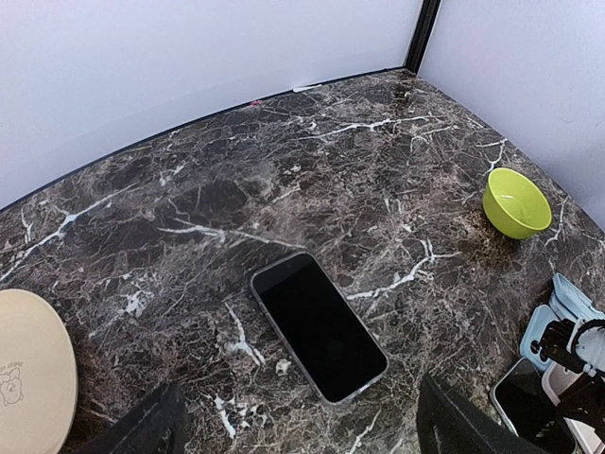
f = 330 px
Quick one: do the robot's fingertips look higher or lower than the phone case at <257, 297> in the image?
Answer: lower
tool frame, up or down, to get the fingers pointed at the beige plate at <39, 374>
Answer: down
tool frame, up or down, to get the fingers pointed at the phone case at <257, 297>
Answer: down
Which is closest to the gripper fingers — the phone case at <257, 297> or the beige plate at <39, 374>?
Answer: the phone case
